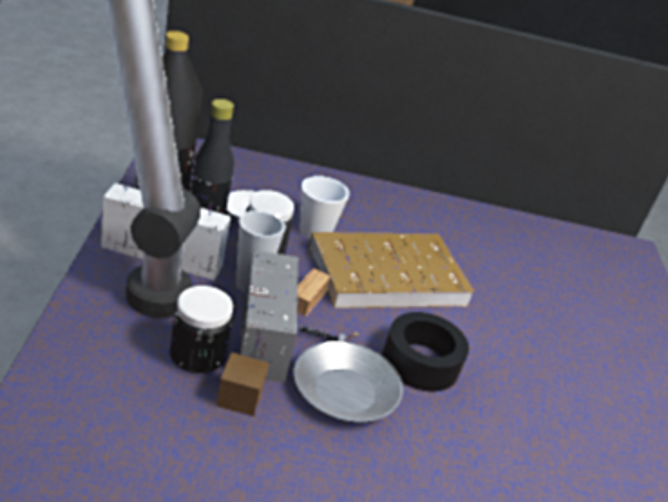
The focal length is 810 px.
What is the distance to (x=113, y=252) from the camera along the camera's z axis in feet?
3.997

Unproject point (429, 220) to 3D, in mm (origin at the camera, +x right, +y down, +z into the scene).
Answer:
(176, -56, 1494)

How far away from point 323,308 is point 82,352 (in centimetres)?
35.9

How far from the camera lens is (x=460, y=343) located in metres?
1.141

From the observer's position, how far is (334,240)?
1318 millimetres

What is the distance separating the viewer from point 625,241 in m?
1.584

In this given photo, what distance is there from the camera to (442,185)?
1.689 metres

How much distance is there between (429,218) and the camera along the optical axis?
1.499m

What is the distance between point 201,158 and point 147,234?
201mm

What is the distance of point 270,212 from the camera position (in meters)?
1.204

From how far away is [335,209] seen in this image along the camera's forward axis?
1.321m

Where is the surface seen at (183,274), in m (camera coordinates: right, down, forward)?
(-0.215, 0.034, 1.156)

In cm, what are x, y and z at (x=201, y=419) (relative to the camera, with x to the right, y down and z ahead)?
(-16.3, 20.8, 98.9)

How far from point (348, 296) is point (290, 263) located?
124 mm

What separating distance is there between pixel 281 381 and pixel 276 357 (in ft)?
0.141

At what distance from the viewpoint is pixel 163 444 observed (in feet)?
3.100
